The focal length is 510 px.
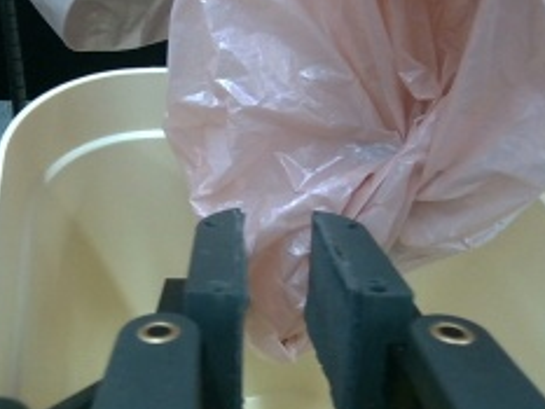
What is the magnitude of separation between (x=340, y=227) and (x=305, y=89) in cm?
3.5

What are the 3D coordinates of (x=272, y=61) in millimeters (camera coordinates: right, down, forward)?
(0, -31, 113)

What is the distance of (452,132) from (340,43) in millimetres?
31

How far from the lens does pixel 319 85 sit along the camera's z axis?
0.11 metres

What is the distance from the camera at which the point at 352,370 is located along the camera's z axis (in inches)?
3.04

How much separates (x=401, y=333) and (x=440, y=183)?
0.05m

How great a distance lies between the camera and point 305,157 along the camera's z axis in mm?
118

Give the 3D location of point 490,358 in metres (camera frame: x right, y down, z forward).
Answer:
(0.028, 0.020, 0.066)

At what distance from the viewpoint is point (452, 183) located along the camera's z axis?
4.41 inches

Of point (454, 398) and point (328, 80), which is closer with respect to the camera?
point (454, 398)

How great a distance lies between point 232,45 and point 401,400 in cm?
7.8

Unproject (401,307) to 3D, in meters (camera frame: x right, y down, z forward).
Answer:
(0.019, 0.015, 0.077)

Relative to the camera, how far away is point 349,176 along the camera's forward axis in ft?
0.38

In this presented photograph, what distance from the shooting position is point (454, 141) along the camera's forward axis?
10.6cm

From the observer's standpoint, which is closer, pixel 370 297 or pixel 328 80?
pixel 370 297

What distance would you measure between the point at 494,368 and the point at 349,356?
0.02 meters

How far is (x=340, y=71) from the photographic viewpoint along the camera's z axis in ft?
0.37

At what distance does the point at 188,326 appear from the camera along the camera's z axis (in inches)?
2.71

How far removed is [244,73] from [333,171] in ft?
0.10

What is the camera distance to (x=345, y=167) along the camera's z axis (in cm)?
11.6
